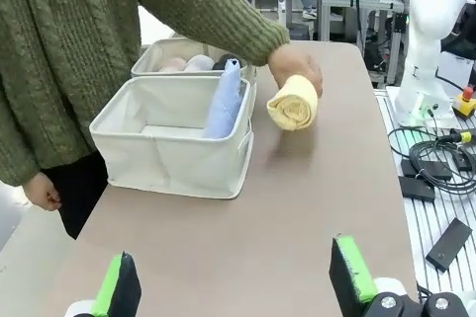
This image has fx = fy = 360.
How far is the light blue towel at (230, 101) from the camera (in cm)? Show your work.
True size: about 5.3 cm
Edge pixels: (214, 96), (240, 104)
Size in pixels = sqrt((240 - 214)^2 + (104 - 96)^2) = 27 px
Depth = focal length * true size / size in pixels = 360 * 5.3 / 27 = 70.7 cm
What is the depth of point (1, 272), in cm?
162.8
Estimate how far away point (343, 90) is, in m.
0.92
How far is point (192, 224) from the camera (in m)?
0.63
